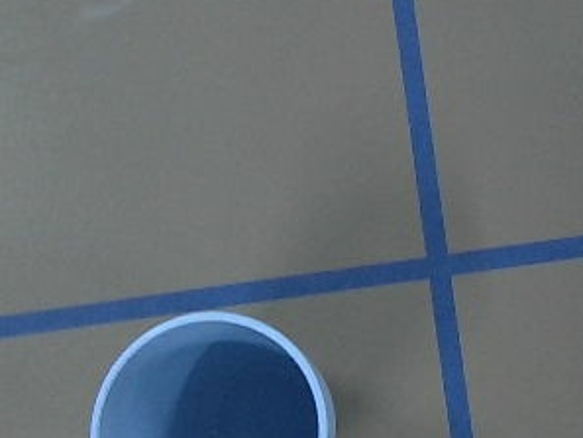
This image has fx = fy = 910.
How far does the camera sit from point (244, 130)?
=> ~44.7cm
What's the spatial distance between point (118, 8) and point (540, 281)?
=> ~24.5cm
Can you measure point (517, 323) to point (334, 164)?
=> ~11.4cm
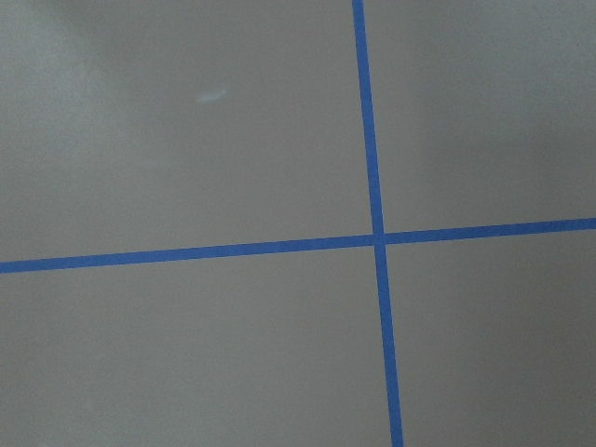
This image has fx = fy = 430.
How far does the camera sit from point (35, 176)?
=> ~38.9cm
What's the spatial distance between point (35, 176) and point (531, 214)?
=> ~44.3cm
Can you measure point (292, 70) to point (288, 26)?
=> ~4.1cm
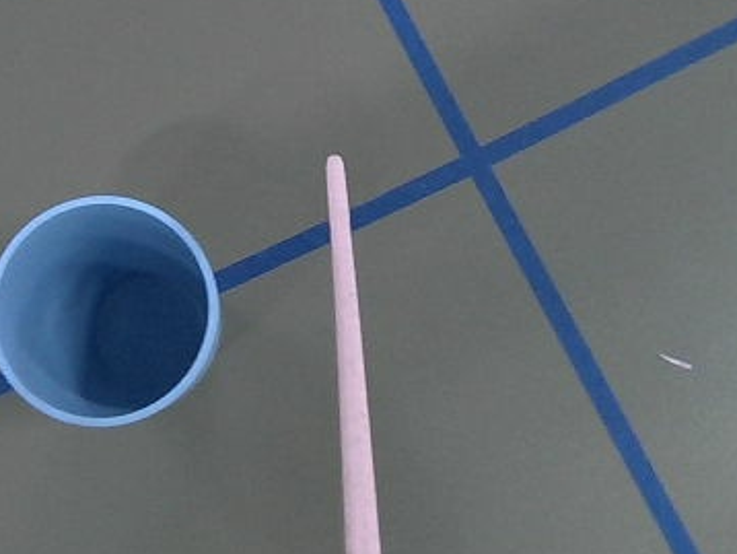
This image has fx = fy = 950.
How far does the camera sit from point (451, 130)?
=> ~42.6cm
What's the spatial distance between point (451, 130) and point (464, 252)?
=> ~5.4cm
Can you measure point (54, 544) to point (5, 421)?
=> ~5.7cm
